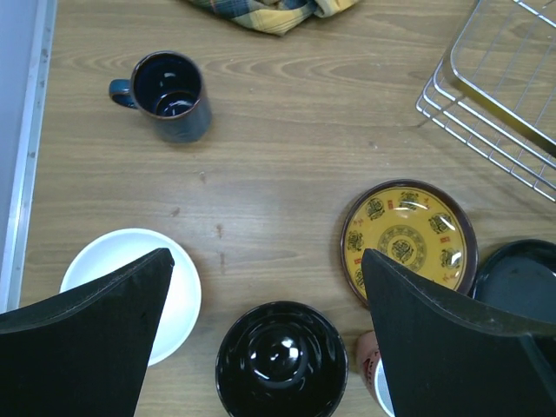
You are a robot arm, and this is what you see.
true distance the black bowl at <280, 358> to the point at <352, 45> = 14.2 inches.
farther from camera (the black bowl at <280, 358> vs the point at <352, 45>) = The point at <352, 45>.
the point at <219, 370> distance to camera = 11.2 inches.
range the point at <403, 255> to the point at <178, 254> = 9.2 inches.
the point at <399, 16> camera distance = 16.5 inches.
